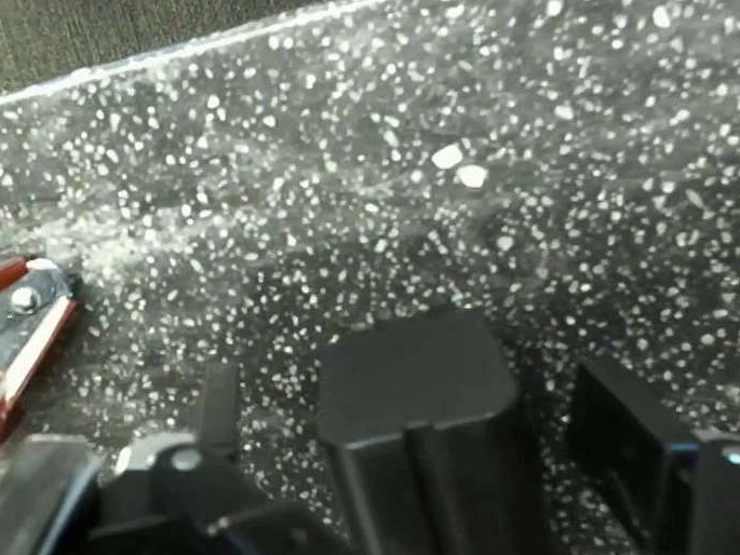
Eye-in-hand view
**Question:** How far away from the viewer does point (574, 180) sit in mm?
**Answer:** 197 millimetres.

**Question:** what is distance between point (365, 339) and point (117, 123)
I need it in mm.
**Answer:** 81 millimetres.

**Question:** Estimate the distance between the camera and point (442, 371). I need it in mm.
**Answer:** 167 millimetres.

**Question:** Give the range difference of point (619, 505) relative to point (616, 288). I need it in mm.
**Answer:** -57 millimetres.

